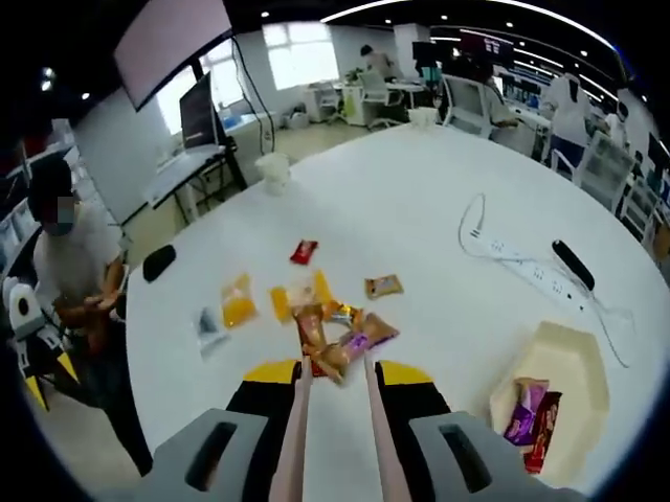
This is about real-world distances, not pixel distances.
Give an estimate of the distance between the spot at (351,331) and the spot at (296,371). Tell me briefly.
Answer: Approximately 17.5 cm.
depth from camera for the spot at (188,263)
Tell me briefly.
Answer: Depth: 40.5 cm.
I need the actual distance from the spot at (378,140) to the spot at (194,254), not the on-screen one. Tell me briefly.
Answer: Approximately 77.2 cm.
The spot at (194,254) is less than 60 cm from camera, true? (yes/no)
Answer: Yes
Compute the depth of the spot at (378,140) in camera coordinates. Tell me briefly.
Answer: Close to 79.9 cm.
